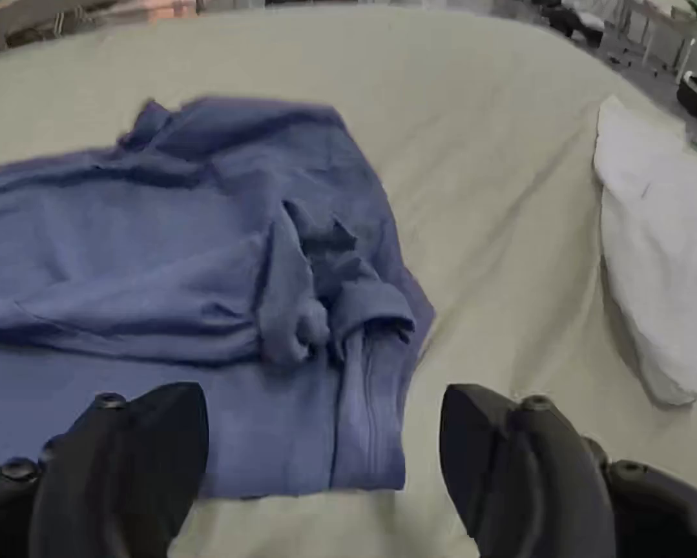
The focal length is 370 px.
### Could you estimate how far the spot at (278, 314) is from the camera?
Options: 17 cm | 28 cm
17 cm

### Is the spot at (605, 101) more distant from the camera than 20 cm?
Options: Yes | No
Yes

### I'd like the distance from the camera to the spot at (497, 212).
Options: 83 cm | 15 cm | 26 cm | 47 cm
26 cm

